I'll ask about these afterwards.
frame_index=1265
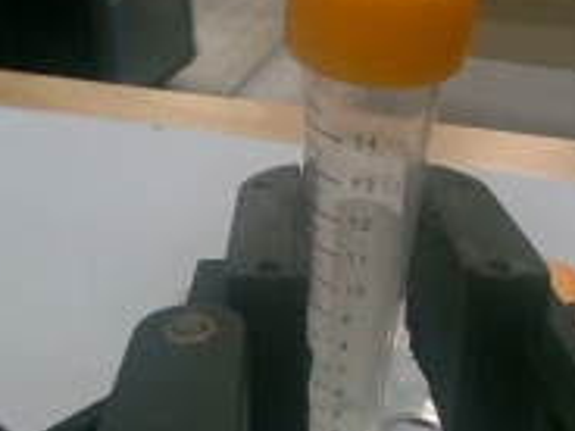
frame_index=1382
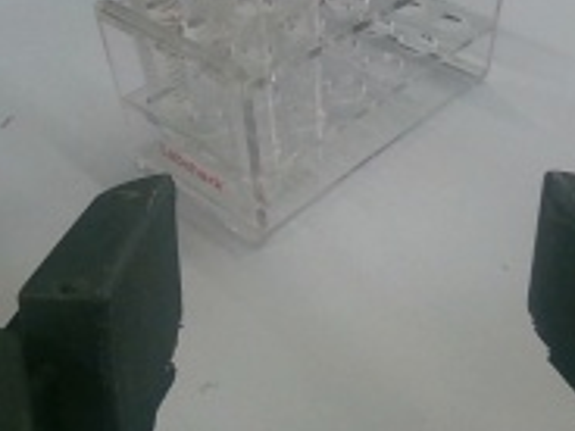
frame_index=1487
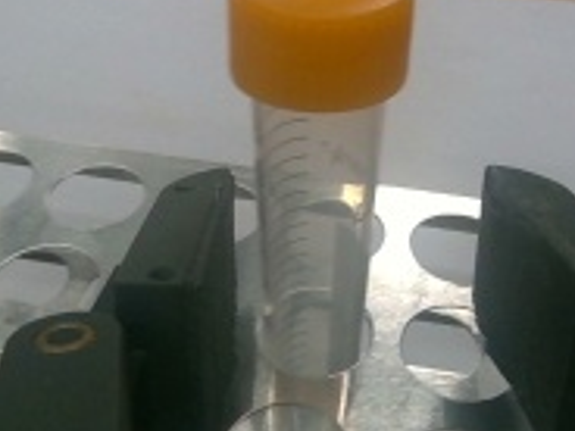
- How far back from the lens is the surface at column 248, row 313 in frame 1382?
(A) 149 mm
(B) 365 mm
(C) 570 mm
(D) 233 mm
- D
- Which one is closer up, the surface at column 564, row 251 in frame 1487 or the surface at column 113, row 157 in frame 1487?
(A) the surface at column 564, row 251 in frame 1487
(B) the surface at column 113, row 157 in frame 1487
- A
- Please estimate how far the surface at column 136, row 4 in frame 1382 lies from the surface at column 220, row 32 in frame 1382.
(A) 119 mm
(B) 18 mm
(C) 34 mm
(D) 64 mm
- C
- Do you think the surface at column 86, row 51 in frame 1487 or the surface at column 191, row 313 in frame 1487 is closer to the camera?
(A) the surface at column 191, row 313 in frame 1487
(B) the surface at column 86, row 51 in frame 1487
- A
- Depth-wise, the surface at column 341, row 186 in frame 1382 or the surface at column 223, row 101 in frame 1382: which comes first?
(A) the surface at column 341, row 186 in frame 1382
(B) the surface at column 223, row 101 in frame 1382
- B
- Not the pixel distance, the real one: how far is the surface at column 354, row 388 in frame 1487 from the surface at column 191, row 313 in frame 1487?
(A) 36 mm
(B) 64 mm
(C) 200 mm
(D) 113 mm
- A
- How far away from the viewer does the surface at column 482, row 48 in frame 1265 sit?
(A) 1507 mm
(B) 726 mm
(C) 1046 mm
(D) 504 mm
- A
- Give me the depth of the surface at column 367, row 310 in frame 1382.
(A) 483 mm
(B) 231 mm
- B
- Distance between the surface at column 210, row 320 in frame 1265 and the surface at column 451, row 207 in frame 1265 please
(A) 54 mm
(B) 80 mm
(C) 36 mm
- C
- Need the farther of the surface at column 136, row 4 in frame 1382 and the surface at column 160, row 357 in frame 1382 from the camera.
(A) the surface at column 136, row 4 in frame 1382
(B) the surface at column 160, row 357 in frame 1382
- A
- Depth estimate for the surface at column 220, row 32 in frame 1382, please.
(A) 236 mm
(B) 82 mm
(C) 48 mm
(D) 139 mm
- A
